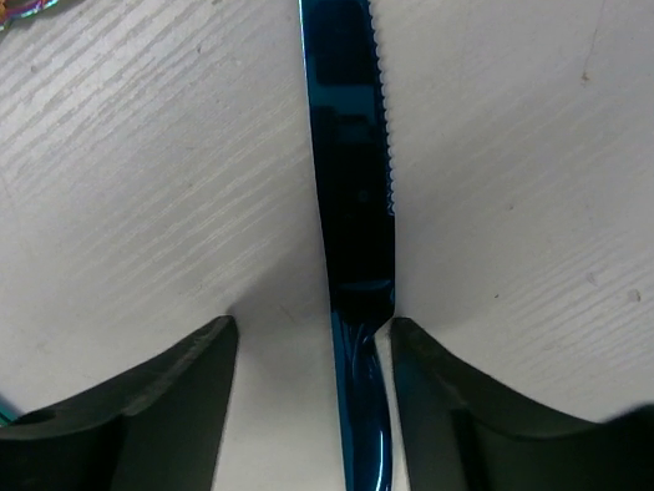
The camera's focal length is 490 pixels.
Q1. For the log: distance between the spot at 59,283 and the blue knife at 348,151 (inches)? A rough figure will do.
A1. About 4 inches apart.

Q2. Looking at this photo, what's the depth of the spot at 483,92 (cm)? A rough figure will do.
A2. That's 12 centimeters.

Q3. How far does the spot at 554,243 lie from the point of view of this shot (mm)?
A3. 137 millimeters, roughly.

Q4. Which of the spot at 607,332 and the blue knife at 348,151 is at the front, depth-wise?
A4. The blue knife at 348,151 is the nearer one.

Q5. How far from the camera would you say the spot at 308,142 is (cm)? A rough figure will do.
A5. Estimated at 13 centimeters.

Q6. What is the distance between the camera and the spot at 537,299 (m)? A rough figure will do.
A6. Looks like 0.14 meters.

